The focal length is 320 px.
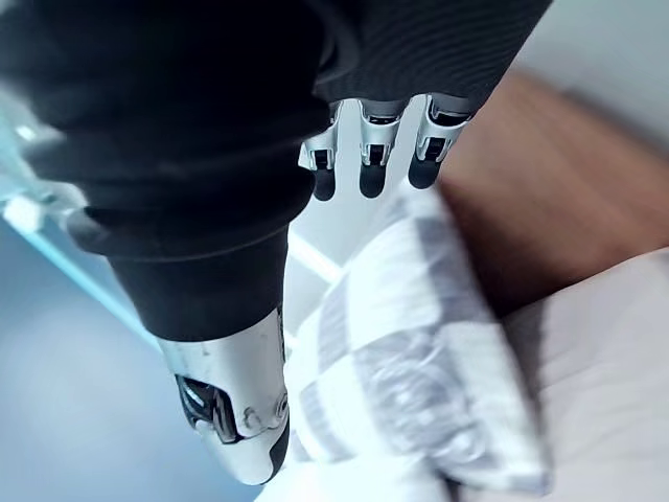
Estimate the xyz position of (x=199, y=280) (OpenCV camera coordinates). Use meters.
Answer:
(-0.026, 0.004, 0.064)

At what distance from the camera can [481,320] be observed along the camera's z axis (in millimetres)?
362

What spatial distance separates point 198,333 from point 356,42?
0.220ft

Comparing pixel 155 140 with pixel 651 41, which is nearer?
pixel 155 140

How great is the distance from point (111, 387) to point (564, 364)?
1.387 m

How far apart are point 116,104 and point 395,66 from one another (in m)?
0.053

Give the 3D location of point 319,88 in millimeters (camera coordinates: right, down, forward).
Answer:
(-1, -37, 68)

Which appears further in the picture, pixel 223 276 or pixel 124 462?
pixel 124 462

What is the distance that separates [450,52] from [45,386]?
61.54 inches

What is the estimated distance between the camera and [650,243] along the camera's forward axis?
0.337 m

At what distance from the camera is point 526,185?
38.6cm

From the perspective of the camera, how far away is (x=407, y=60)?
0.216ft

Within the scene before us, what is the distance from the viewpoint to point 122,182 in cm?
5.0

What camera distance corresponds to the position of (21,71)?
0.041m

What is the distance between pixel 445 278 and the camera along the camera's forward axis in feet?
1.281

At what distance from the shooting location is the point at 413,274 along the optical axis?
1.291 ft

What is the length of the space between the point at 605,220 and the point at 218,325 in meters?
0.449

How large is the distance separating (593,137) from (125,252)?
1.491 ft

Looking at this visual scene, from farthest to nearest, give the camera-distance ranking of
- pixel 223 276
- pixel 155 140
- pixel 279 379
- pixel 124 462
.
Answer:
pixel 124 462, pixel 279 379, pixel 223 276, pixel 155 140

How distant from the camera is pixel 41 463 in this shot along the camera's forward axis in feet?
3.460

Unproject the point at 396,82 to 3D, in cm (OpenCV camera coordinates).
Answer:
(1.6, -4.1, 7.3)

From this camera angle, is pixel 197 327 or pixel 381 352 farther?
pixel 381 352

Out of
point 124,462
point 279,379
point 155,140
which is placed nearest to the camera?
point 155,140
